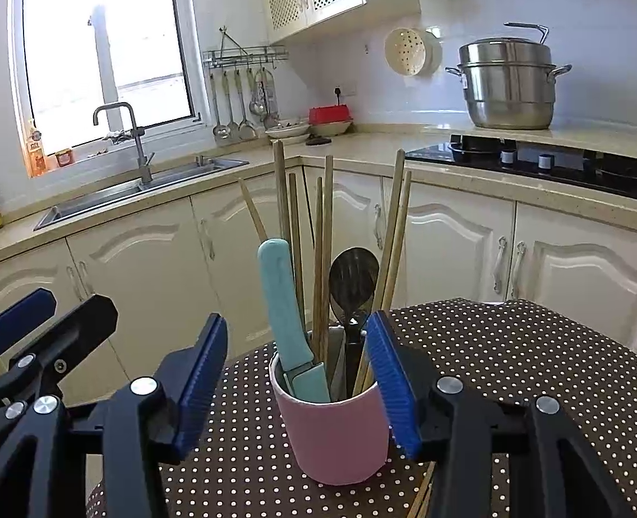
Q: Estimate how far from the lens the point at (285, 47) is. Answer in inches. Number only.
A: 57.5
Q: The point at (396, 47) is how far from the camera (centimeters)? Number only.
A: 111.5
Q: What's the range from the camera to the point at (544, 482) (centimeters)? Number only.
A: 4.7
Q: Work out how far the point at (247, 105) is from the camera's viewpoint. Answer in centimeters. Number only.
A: 145.7
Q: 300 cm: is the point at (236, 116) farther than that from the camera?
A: No
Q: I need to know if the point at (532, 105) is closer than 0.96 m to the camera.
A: Yes
